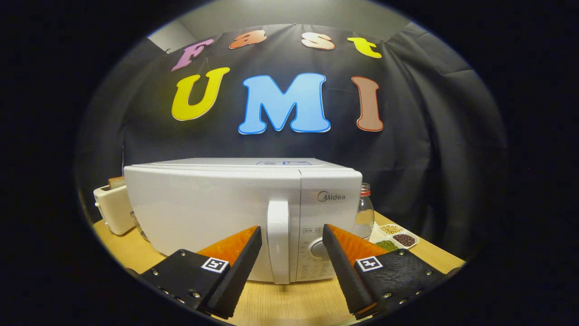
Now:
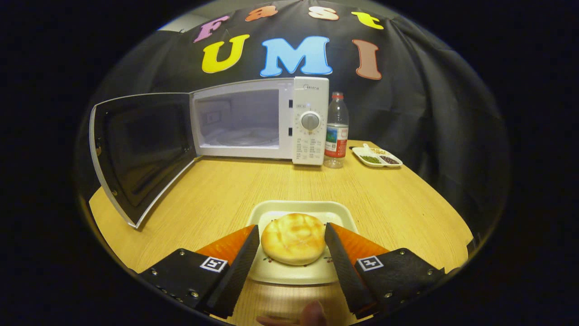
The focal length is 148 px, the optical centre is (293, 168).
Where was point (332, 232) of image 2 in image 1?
on the gripper
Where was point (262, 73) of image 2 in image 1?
[241, 129]
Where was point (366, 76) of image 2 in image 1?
[367, 128]
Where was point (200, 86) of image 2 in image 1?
[169, 136]
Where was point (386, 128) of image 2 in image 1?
[389, 190]
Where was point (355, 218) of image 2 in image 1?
out of view
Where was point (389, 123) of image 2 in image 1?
[392, 184]
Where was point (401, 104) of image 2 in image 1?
[404, 159]
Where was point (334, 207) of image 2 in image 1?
out of view
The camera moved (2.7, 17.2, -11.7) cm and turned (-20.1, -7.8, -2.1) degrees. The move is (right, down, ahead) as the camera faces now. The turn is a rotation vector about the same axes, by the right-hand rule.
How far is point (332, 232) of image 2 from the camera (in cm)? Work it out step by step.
Match in image 1: it moves with the camera, so can't triangulate
Estimated depth ≈ 12.1 cm
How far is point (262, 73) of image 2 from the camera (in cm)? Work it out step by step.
Match in image 1: (241, 129)
Lens distortion: too large to triangulate
Estimated depth ≈ 55.8 cm
